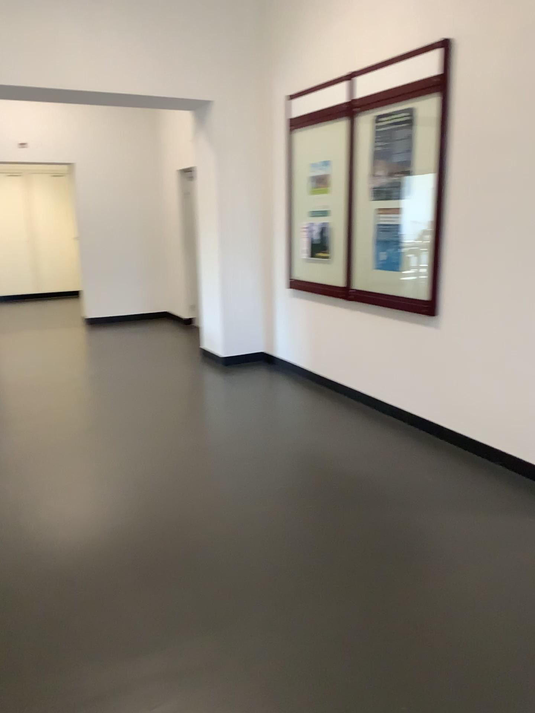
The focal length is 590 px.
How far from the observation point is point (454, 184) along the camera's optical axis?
346cm

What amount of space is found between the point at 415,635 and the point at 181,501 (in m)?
1.39

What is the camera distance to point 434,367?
12.5 ft

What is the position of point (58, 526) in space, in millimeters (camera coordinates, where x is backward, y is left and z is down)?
(-2820, 1002, 820)

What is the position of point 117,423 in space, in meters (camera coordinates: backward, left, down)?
(-4.22, 1.08, 0.49)

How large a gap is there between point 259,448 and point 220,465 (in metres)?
0.34

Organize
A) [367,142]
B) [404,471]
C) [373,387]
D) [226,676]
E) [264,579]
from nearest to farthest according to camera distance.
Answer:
[226,676] < [264,579] < [404,471] < [367,142] < [373,387]

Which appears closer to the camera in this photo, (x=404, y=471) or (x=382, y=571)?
(x=382, y=571)

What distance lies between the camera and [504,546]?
2604 millimetres

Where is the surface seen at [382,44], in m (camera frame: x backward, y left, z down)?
(-3.88, -0.74, -2.03)

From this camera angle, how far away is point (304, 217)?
4887mm

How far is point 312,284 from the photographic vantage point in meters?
4.89

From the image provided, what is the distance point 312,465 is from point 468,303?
1318mm

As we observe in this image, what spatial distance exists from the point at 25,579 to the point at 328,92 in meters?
3.77

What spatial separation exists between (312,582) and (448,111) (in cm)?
271

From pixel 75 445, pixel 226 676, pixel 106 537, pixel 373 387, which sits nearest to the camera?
pixel 226 676

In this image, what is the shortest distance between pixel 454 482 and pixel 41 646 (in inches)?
85.6

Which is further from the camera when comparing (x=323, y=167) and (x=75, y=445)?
(x=323, y=167)

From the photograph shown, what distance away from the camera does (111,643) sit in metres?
2.05

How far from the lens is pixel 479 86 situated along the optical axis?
10.6 ft

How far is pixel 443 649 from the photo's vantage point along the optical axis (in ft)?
6.56

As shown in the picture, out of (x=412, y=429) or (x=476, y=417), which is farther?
(x=412, y=429)

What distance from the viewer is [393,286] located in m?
4.05
